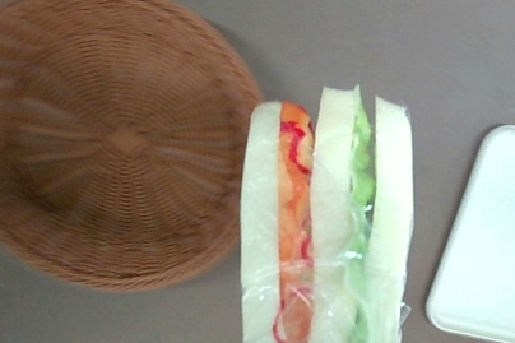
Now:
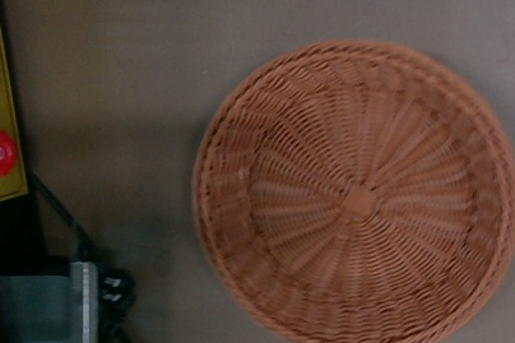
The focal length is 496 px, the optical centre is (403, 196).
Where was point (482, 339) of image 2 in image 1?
[221, 296]
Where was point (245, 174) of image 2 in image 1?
[7, 84]
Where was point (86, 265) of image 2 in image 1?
out of view
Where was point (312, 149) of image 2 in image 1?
[89, 81]
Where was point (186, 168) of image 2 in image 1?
out of view
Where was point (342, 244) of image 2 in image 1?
[100, 178]
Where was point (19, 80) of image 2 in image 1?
out of view
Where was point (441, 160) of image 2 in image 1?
[213, 124]
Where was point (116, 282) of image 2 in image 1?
out of view
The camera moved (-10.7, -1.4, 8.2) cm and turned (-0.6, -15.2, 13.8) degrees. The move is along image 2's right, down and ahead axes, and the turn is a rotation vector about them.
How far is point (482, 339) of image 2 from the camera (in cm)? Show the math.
Same point in image 1: (221, 296)
Lens distortion: small
Corrected for the turn = (221, 296) rotated by (0.6, 15.2, -13.8) degrees = (385, 309)
Shift in x = 385 - 482 = -97 px
Pixels from centre = 385 - 403 = -18 px
Depth = (focal length × move right - pixels from centre × move ahead) / shift = (496 × (-10.7) - (-18) × 8.2) / (-97) = (-5307.2 - (-147.6)) / (-97) = -5159.6 / (-97) = 53.2 cm
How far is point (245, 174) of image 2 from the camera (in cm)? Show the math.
Same point in image 1: (7, 84)
Lens distortion: small
Corrected for the turn = (7, 84) rotated by (0.6, 15.2, -13.8) degrees = (174, 165)
Shift in x = 174 - 245 = -71 px
Pixels from centre = 174 - 403 = -229 px
Depth = (focal length × move right - pixels from centre × move ahead) / shift = (496 × (-10.7) - (-229) × 8.2) / (-71) = (-5307.2 - (-1877.8)) / (-71) = -3429.4 / (-71) = 48.3 cm
